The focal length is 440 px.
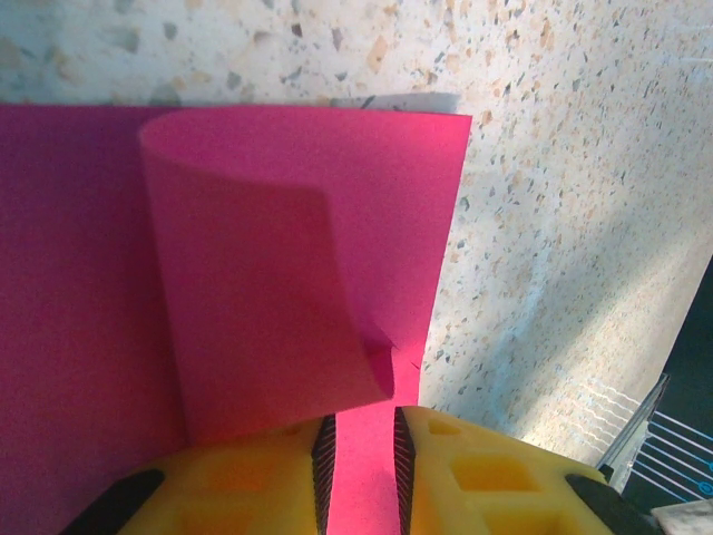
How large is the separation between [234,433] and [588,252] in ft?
0.51

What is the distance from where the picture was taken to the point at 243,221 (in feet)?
0.21

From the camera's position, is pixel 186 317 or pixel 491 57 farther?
pixel 491 57

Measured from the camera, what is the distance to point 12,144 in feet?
0.14

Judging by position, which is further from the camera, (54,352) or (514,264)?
(514,264)

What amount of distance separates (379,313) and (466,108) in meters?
0.05

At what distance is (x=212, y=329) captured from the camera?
69 mm

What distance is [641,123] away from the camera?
0.17 metres

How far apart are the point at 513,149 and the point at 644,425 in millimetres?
630

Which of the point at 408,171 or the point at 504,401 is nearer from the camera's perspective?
the point at 408,171

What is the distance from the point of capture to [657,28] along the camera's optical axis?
0.14m

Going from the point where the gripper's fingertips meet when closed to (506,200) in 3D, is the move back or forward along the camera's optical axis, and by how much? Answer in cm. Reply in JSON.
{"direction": "forward", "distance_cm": 2.1}

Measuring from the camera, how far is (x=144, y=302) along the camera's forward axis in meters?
0.06

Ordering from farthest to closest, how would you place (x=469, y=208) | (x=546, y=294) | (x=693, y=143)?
(x=693, y=143) → (x=546, y=294) → (x=469, y=208)

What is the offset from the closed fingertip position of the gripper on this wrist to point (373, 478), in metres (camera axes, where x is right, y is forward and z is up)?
(0.003, 0.023, -0.023)

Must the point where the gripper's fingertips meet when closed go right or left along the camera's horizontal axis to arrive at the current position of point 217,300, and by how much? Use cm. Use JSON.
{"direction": "left", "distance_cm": 2.3}

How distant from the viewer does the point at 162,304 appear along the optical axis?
0.06 m

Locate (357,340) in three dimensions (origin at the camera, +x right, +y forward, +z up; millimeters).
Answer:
(0, 93, -16)

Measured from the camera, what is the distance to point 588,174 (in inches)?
5.79

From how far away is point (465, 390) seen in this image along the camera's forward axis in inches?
5.47

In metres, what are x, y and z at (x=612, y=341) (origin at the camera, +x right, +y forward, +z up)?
(0.159, 0.267, -0.046)

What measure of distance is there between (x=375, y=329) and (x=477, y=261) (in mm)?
37

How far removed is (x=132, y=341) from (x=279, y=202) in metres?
0.03

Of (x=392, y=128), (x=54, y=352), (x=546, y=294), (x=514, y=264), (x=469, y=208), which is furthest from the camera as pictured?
(x=546, y=294)

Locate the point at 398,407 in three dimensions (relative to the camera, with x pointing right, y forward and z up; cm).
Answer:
(0.9, 9.0, -2.9)

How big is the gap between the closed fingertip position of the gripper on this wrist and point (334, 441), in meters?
0.008

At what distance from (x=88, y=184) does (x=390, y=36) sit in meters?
0.05
